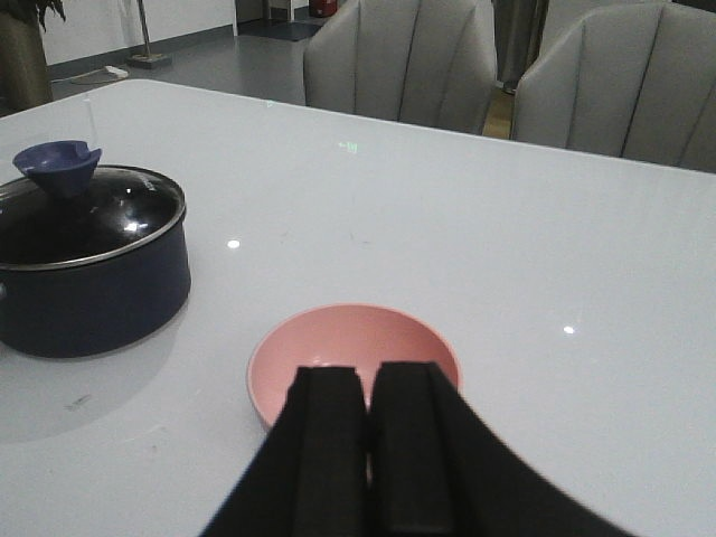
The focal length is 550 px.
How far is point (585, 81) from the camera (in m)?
1.178
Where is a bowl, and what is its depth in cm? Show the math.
Pixel: (352, 348)
Edge pixels: (247, 377), (440, 335)
Size in pixels = sqrt((440 - 247)**2 + (377 - 335)**2) = 198 px
Actual size ~ 13.6 cm
Distance = focal length * actual size / size in pixels = 550 * 13.6 / 198 = 37.8 cm
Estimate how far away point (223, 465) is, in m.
0.354
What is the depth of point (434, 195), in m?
0.702
